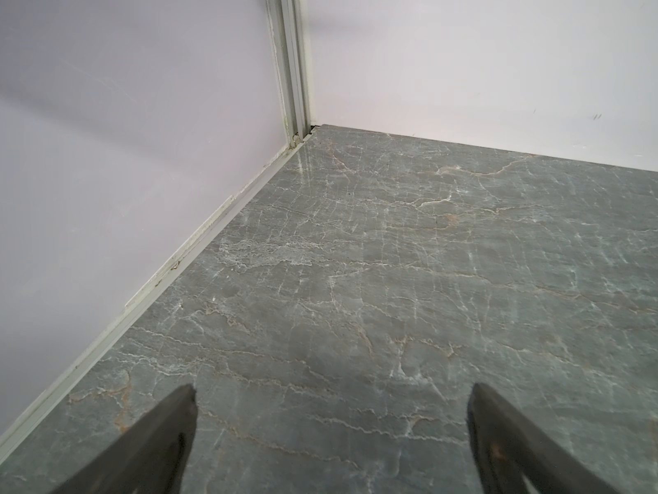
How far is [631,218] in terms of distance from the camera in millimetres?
269

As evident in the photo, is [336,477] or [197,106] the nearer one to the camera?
[336,477]

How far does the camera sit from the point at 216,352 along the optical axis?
20.3cm

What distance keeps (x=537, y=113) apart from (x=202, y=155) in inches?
16.40

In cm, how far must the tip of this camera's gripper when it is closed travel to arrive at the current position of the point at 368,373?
10.0

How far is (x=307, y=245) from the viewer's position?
27.0 centimetres

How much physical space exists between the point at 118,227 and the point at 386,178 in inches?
11.22

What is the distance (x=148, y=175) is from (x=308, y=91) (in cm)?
28.6

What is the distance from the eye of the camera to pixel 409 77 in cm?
38.3

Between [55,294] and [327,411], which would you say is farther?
[55,294]

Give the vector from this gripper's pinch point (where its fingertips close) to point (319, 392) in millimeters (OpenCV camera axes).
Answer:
(-5, 39, 86)

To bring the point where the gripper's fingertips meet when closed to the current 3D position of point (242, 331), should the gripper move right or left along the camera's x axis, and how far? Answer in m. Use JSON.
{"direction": "left", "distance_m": 0.065}

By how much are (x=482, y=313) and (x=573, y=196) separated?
0.628 feet

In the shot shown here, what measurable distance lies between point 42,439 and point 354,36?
49.0 cm

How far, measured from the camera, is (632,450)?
0.504ft

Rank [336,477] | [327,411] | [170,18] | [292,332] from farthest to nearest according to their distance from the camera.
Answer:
[170,18], [292,332], [327,411], [336,477]

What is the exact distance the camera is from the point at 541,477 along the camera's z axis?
6.5cm

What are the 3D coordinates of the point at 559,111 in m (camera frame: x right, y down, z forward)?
(0.281, -0.155, 0.340)

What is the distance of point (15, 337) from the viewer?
20.3 centimetres

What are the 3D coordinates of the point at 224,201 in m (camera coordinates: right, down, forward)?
(-0.140, -0.057, 0.370)

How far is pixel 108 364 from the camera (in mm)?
202

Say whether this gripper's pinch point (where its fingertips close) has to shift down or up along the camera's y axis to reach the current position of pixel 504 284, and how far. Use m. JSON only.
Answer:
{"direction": "up", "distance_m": 0.021}

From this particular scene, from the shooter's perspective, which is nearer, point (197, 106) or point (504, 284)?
point (504, 284)

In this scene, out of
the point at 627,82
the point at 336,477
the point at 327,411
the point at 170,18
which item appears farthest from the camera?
the point at 627,82

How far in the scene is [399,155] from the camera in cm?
37.1

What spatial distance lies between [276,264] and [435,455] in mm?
174

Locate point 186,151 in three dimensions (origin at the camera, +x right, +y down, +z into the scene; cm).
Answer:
(-16.0, -9.9, 30.6)
